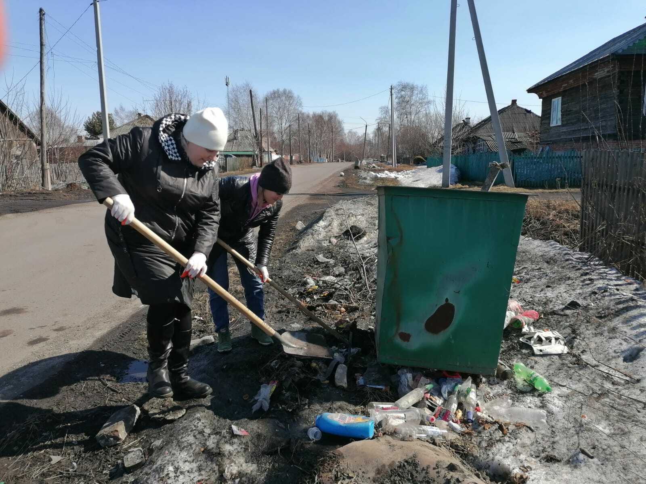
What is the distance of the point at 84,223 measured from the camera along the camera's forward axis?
31.7ft

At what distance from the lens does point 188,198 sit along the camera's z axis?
8.00 ft

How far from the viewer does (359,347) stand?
3188 mm

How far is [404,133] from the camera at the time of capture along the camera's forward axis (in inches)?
2164

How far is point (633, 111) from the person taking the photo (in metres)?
16.8

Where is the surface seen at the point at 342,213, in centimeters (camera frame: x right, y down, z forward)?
(38, -58, 884)

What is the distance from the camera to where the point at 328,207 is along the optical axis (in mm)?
10992

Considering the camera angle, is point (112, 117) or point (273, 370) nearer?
point (273, 370)

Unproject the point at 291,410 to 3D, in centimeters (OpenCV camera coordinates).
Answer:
(-18, 95, 250)

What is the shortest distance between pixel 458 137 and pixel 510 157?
19.1 m

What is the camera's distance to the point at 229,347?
130 inches

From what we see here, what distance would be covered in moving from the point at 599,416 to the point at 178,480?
222cm

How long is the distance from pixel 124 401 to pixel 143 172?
142 centimetres

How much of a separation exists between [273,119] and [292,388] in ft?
241

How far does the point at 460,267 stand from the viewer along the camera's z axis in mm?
2531

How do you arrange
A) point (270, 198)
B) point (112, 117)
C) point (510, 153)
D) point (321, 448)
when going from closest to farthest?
1. point (321, 448)
2. point (270, 198)
3. point (510, 153)
4. point (112, 117)

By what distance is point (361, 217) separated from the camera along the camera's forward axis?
341 inches

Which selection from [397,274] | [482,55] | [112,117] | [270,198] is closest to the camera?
[397,274]

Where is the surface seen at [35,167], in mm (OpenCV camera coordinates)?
(-13077, -3409, 20125)

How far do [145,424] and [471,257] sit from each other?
6.67ft

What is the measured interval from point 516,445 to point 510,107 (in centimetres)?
4285

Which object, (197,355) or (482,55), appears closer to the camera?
(197,355)

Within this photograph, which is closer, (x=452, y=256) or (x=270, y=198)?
(x=452, y=256)
